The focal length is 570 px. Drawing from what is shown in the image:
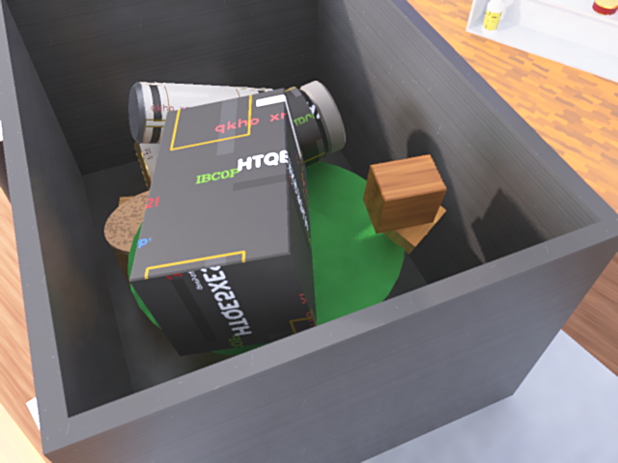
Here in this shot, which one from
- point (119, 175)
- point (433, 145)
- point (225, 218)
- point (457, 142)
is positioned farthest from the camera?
point (119, 175)

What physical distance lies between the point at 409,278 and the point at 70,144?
370mm

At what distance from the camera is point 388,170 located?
1.199 feet

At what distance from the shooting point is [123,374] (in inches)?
17.31

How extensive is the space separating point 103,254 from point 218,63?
0.737 feet

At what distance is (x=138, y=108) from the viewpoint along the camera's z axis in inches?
18.79

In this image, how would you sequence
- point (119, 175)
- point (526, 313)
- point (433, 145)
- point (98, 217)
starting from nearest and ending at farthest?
point (526, 313) < point (433, 145) < point (98, 217) < point (119, 175)

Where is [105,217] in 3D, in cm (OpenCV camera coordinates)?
(-20.8, -1.4, 58.4)

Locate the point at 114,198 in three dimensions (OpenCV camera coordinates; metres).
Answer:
(-0.205, -0.035, 0.601)

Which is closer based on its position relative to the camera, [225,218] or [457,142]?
[225,218]

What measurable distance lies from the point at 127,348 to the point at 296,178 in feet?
0.833

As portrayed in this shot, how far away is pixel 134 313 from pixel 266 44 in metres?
0.301

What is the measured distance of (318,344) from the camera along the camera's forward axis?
25.7 cm

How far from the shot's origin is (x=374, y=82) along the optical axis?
0.512 m

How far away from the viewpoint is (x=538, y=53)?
2255 mm

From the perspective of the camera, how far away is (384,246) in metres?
0.409

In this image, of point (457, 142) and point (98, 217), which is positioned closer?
point (457, 142)

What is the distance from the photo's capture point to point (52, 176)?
40.9 cm

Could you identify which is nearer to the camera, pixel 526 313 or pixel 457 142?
pixel 526 313

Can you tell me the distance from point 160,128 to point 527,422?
0.388 meters

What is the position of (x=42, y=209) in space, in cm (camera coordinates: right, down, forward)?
(-15.3, -1.2, 32.7)

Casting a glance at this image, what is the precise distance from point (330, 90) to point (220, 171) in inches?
13.39

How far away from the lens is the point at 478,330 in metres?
0.321
